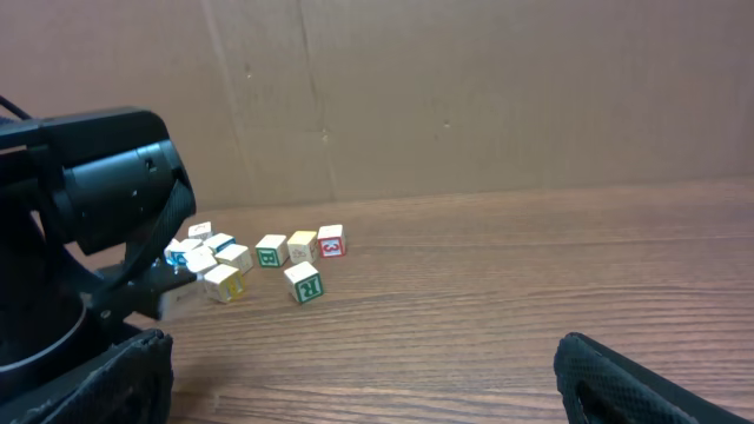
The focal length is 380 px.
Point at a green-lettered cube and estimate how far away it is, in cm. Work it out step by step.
Pixel: (302, 275)
Edges: (296, 265), (311, 299)
Apparent size = √((311 - 296)² + (299 - 265)²) = 37 px
Real size ≈ 4.1 cm
Depth = focal length · real size / apparent size = 380 · 4.1 / 37 = 42.1 cm
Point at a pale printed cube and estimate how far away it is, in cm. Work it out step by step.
Pixel: (271, 246)
Edges: (256, 250), (288, 250)
Apparent size = 288 - 256 = 32 px
Real size ≈ 4.0 cm
Depth = focal length · real size / apparent size = 380 · 4.0 / 32 = 47.5 cm
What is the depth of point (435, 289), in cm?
40.6
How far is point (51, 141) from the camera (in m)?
0.175
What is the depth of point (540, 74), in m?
0.522
